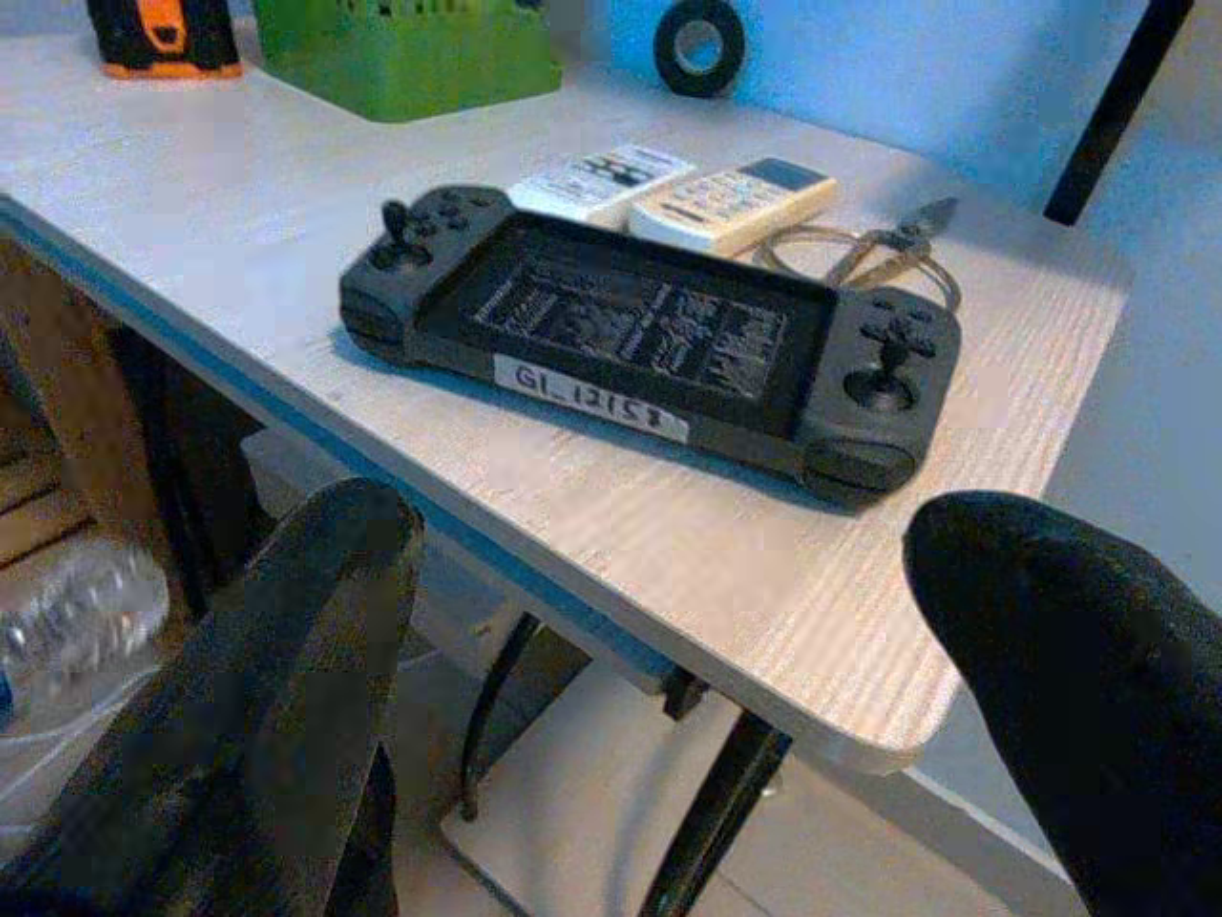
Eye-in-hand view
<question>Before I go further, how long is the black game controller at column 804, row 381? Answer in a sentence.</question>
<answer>The longest side of the black game controller at column 804, row 381 is approximately 20.0cm.</answer>
